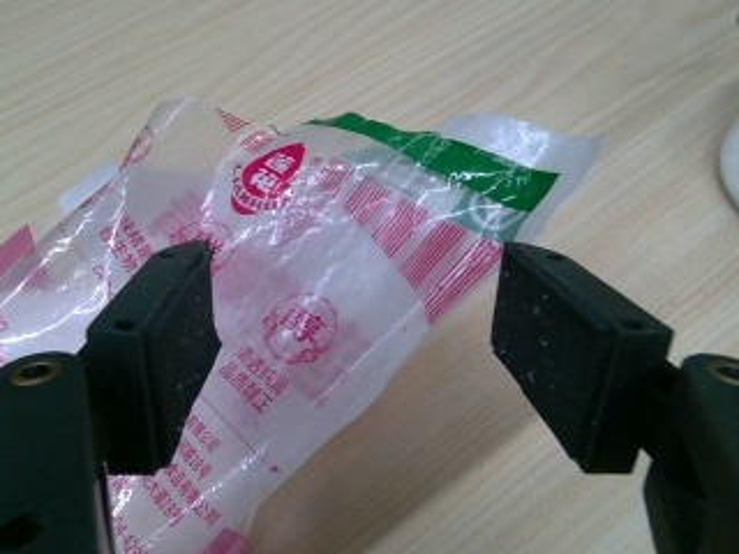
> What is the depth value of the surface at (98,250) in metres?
0.131
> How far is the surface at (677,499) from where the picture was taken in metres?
0.069
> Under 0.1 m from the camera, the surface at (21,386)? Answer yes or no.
yes
